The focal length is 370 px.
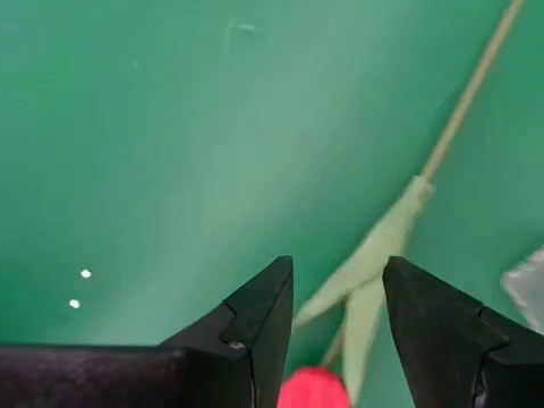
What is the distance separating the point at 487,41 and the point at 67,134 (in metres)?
0.240

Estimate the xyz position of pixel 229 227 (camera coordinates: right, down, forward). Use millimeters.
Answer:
(-23, 13, 201)

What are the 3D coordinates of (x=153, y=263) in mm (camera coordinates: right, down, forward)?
(-64, 32, 203)

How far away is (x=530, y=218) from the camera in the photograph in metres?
0.191

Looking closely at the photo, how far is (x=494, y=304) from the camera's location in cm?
19.0

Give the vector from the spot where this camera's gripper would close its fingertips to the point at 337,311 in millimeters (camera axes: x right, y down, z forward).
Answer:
(18, 37, 86)

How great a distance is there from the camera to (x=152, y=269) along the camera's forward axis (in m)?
0.203

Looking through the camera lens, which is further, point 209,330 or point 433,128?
point 433,128

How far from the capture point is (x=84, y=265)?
0.674 feet

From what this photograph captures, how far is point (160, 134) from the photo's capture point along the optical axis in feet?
0.677

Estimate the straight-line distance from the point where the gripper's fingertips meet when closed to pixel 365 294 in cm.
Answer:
8.5

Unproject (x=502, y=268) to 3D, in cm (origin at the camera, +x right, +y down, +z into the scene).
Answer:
(12.5, 3.5, 19.1)

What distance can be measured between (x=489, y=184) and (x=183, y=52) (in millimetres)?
184

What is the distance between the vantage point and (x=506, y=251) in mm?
191

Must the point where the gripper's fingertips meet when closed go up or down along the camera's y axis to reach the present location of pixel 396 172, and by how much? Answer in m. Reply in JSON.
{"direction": "up", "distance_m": 0.037}

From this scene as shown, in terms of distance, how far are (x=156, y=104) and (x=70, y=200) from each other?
2.78 inches

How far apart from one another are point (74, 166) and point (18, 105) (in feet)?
0.153

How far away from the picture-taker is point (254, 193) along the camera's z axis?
20.1cm

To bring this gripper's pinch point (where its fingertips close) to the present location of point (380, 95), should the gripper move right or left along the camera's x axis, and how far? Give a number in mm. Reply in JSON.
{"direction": "right", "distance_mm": 43}

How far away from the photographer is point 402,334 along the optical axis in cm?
8.3

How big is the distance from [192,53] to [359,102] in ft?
0.318

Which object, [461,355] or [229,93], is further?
[229,93]

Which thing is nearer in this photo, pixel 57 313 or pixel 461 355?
pixel 461 355

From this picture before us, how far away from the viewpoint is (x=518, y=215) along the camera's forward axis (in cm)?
19.1

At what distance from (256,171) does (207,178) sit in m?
0.027
